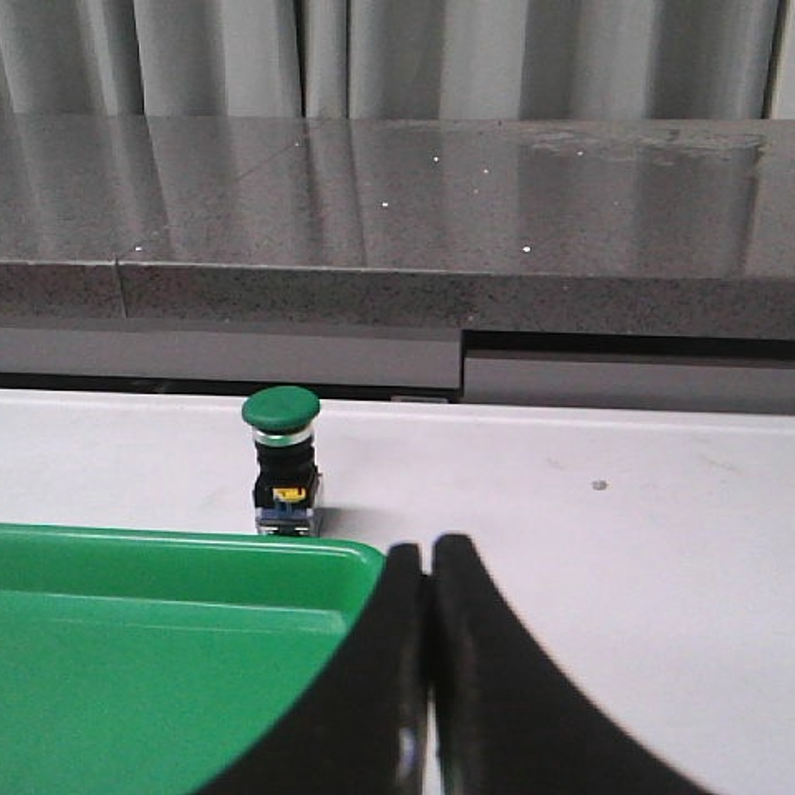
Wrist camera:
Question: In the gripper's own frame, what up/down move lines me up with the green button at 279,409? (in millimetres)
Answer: Down by 82 millimetres.

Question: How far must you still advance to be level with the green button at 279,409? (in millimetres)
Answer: Approx. 266 millimetres.

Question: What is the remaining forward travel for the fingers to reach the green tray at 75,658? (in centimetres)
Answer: Approx. 18.8 centimetres.

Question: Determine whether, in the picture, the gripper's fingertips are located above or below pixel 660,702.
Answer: Above.

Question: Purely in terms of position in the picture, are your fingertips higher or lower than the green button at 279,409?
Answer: Lower.

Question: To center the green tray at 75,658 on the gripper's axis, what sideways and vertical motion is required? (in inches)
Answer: Left by 6.0 inches; down by 6.5 inches.

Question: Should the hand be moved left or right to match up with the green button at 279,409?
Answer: Left.

